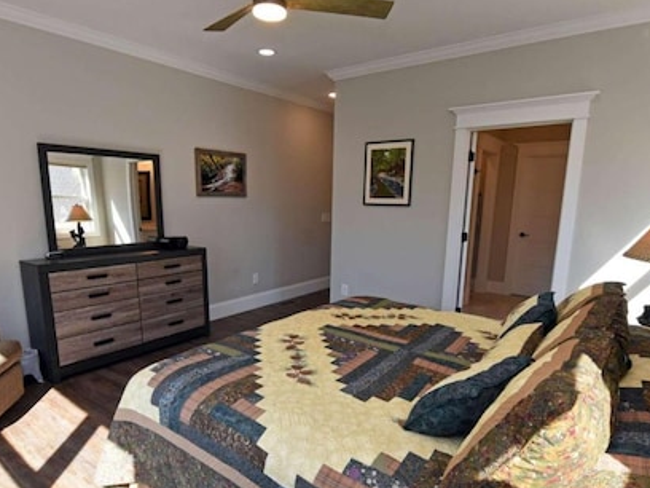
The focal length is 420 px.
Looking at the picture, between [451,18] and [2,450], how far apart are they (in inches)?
158

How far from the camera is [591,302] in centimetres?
179

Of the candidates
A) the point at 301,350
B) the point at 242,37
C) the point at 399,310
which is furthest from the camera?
the point at 242,37

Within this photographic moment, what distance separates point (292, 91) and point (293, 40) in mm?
1700

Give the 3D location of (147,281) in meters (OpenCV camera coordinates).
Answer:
(-1.54, 0.34, 3.59)

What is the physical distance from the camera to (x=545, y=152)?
230 inches

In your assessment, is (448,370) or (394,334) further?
(394,334)

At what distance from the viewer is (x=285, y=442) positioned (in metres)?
1.28

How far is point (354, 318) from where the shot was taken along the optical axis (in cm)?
256

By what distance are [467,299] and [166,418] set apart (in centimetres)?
474

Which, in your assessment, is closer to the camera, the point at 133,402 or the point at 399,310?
the point at 133,402

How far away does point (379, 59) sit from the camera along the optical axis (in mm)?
4128

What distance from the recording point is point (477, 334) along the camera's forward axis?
2319 mm

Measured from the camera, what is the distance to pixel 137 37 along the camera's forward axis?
12.0ft

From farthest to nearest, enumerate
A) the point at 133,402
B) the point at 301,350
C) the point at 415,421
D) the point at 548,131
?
the point at 548,131 → the point at 301,350 → the point at 133,402 → the point at 415,421

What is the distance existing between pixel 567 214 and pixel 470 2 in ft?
5.64

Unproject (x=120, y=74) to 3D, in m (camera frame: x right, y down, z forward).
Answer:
(-1.79, -1.46, 3.79)

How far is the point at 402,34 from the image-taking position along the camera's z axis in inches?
139

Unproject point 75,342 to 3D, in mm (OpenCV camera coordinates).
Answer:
(-1903, 758, 3105)

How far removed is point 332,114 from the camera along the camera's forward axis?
623 cm

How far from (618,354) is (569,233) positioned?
212cm

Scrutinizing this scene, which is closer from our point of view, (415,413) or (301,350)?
(415,413)

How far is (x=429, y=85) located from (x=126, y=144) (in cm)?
281
